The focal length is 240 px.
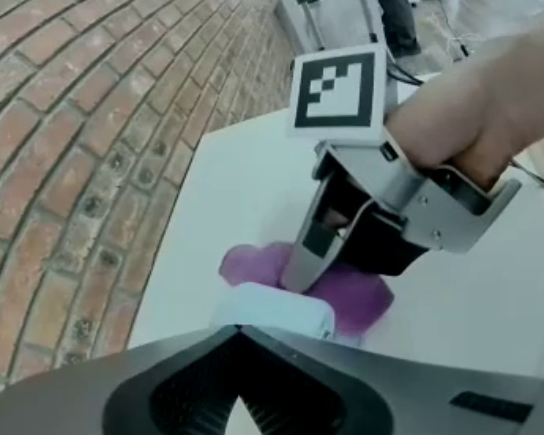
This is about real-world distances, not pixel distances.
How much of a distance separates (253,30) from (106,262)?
1212 mm

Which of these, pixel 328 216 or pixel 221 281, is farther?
pixel 221 281

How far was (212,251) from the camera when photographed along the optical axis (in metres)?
0.391

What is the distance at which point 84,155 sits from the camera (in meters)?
0.310

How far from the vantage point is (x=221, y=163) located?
1.622ft

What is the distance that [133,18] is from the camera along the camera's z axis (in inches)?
15.37

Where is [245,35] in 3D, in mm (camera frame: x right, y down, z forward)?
(-97, -810, 899)

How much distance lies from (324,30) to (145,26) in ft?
8.583

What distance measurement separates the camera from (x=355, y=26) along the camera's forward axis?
211.7cm

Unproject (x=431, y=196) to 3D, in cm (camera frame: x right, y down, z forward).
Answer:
(9.5, -1.2, 13.2)

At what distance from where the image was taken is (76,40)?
28.0cm

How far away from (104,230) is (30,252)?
12.4 centimetres

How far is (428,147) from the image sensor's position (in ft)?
0.400

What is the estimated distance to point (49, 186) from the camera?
25.8cm

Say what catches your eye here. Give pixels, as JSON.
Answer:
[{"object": "fan", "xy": [273, 312]}]

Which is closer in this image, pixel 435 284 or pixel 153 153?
pixel 435 284

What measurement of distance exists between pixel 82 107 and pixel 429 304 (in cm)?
57.5

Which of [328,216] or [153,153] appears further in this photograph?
[153,153]
